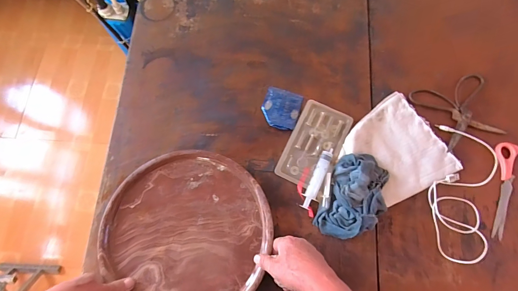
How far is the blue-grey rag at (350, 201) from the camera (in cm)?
52.7
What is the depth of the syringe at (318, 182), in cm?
54.1
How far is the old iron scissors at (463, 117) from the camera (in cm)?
59.0
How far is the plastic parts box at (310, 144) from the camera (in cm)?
56.9
